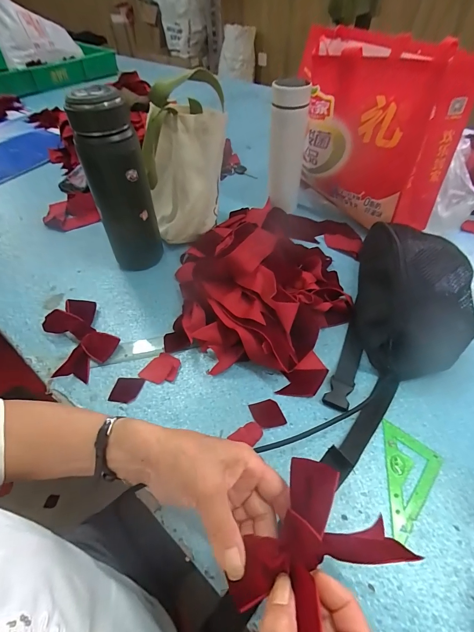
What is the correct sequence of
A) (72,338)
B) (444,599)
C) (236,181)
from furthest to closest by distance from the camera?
(236,181), (72,338), (444,599)

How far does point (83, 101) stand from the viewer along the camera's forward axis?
36.9 centimetres

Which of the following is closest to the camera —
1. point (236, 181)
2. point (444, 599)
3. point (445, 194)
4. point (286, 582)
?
point (286, 582)

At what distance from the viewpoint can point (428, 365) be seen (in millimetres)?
396

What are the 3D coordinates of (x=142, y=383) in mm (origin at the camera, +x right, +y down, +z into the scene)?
(-119, 85, 407)

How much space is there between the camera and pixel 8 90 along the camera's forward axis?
4.133 ft

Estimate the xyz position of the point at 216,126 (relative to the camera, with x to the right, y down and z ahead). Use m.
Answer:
(-0.029, -0.276, 0.469)

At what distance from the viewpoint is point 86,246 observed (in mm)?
606

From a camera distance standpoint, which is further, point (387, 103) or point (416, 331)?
point (387, 103)

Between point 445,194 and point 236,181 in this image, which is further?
point 236,181

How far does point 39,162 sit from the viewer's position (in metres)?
0.846

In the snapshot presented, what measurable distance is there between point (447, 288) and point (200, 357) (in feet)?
1.089

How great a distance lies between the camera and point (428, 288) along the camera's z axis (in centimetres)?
40.6

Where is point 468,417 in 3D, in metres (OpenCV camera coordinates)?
(0.264, 0.116, 0.369)

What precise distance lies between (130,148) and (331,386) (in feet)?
1.287

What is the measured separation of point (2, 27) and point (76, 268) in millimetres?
1400

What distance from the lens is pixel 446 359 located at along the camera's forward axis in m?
0.394

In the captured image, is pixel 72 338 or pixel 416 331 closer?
pixel 416 331

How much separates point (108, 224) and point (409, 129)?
1.526ft

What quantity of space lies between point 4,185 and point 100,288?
487 millimetres

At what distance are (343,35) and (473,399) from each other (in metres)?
0.704

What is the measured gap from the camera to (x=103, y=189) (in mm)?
457

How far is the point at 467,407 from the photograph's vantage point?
0.376 metres
